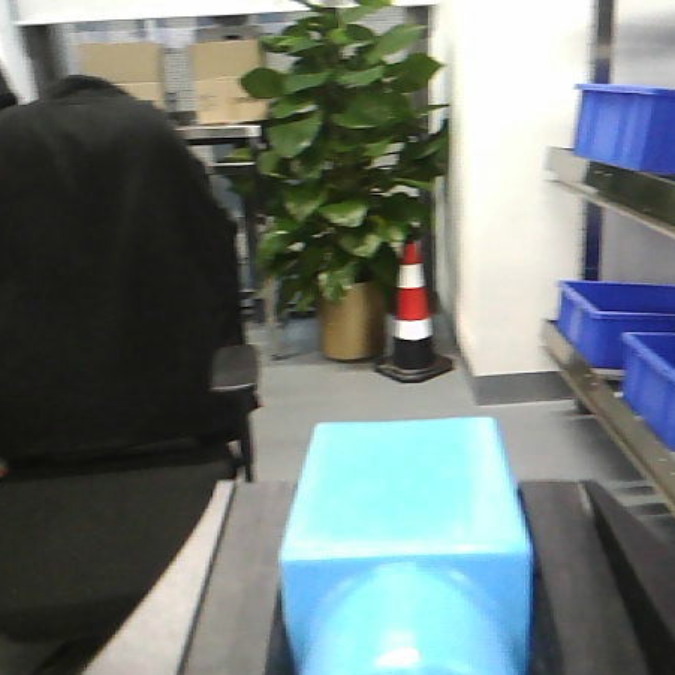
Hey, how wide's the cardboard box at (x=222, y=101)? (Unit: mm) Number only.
145

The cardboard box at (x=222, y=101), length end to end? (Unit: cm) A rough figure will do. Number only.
22

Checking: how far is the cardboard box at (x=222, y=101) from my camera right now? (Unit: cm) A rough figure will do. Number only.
265

